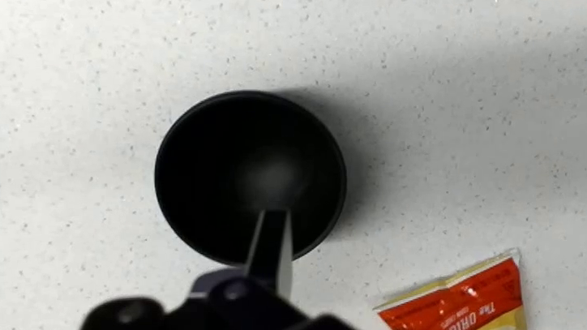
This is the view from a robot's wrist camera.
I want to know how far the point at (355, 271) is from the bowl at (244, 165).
The point at (355, 271) and the bowl at (244, 165) are 125 millimetres apart.
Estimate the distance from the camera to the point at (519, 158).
From where the picture was taken, the point at (519, 158) is about 435 millimetres away.
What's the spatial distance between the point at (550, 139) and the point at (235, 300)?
A straight line from the point at (550, 139) to the point at (235, 300) would be 381 millimetres long.
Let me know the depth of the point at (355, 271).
The camera sees the point at (355, 271) at a depth of 471 millimetres.
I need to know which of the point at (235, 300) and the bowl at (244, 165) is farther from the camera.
Of the point at (235, 300) and the bowl at (244, 165), the more distant from the viewpoint is the bowl at (244, 165).
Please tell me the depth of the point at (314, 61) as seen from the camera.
The camera depth at the point at (314, 61) is 414 millimetres.
